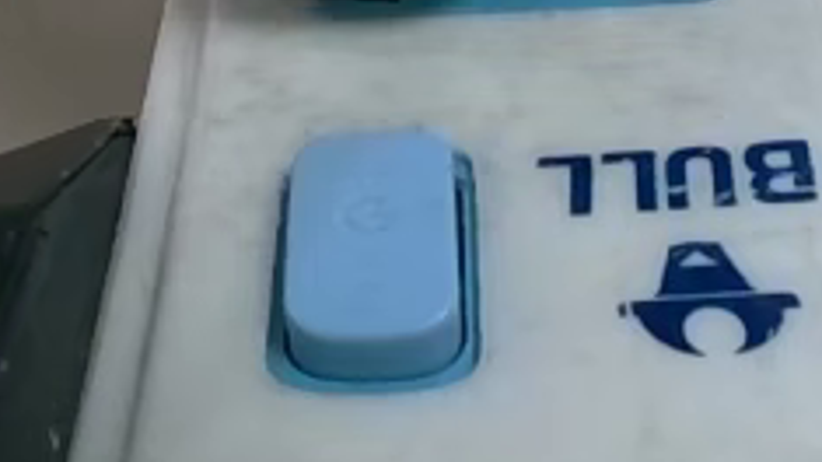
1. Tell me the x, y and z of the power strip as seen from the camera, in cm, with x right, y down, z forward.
2.0, 2.1, 7.6
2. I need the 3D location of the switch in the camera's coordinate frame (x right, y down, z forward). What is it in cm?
-0.1, 0.9, 8.6
